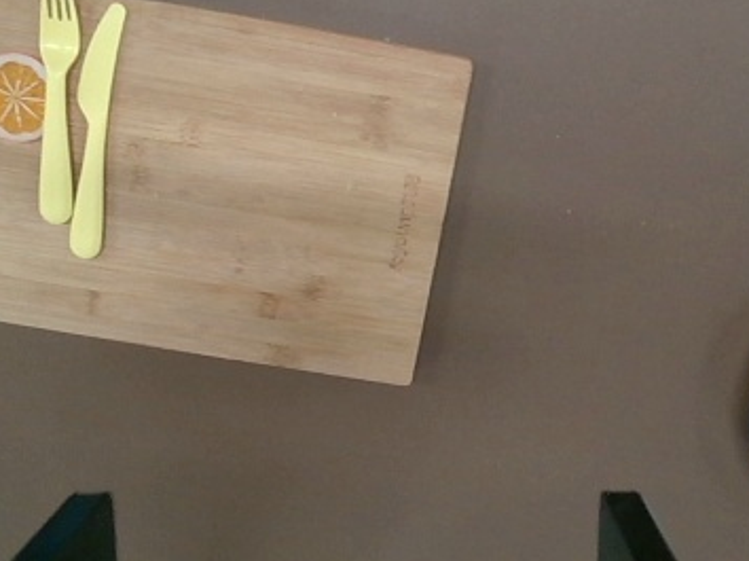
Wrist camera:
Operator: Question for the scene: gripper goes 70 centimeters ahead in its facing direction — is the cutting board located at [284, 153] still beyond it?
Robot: No
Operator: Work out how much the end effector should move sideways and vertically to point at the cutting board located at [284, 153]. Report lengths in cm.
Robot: Correction is 7.6 centimeters to the left and 5.9 centimeters up.
